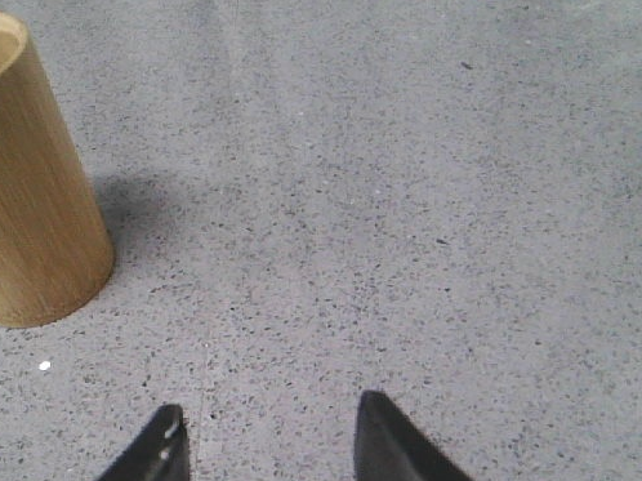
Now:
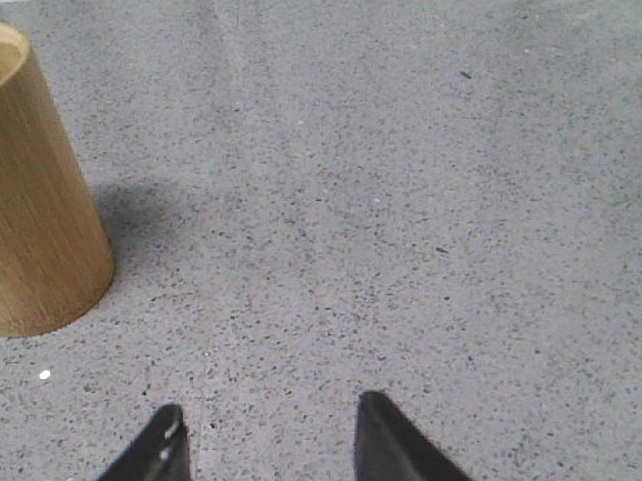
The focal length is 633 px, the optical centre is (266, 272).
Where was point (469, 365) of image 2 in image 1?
[470, 356]
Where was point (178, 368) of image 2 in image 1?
[178, 359]
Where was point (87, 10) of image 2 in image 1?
[85, 1]
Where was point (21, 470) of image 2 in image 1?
[21, 460]
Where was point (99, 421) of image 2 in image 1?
[99, 411]
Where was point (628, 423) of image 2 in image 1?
[628, 414]
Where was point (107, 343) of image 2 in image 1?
[107, 334]
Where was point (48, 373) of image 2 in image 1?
[48, 364]
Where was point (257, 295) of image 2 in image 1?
[257, 287]
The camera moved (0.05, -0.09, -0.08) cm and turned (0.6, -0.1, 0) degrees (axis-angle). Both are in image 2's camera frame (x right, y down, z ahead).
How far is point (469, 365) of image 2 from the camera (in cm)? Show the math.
Same point in image 1: (470, 356)
Lens distortion: small
Without the rotation = (470, 356) rotated by (-0.6, 0.1, 0) degrees = (472, 363)
Disparity in x = 472 - 469 = 3 px, too small to triangulate
Depth by eye ≈ 28.8 cm
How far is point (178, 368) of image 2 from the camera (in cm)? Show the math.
Same point in image 1: (178, 359)
Lens distortion: small
Without the rotation = (178, 359) rotated by (-0.6, 0.1, 0) degrees = (179, 366)
Disparity in y = 366 - 368 = -2 px, too small to triangulate
Depth by eye ≈ 30.2 cm
